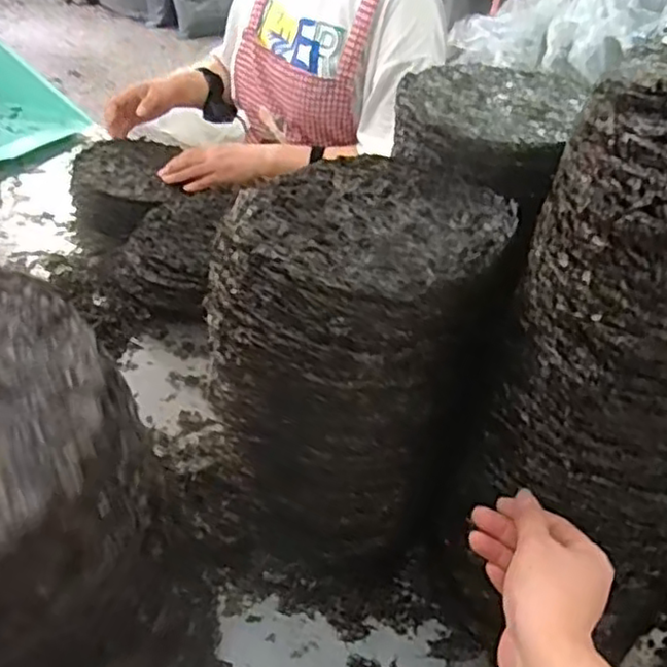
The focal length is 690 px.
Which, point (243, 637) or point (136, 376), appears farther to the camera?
point (136, 376)

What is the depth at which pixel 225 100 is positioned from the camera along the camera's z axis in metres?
1.26

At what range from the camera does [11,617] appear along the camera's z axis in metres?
0.34

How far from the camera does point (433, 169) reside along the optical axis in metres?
0.58

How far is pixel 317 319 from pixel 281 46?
29.53 inches

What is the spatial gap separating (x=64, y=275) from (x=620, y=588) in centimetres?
76.6

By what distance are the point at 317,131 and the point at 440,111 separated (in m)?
0.53

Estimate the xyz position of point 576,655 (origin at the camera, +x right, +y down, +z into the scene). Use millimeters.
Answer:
(120, 159, 342)

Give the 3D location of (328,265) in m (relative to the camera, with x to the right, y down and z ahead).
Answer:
(-0.003, -0.044, 0.449)

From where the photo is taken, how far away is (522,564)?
0.40m

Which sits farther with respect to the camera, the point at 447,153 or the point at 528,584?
the point at 447,153

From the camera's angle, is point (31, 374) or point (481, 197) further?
point (481, 197)

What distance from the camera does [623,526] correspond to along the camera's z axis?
45.9cm

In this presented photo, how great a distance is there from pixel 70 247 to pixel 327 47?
473mm

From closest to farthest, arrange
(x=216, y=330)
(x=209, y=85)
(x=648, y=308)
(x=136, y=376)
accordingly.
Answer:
(x=648, y=308), (x=216, y=330), (x=136, y=376), (x=209, y=85)

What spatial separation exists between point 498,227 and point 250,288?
0.18 metres

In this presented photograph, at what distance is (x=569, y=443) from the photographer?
439 millimetres

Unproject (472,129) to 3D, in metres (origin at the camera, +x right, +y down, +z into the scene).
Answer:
(0.112, -0.164, 0.554)

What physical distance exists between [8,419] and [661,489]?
1.218 ft

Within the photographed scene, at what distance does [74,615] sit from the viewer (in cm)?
36.8

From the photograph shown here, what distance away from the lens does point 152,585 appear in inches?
17.47

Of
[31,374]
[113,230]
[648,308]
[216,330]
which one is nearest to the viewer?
[31,374]

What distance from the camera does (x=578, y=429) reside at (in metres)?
0.43
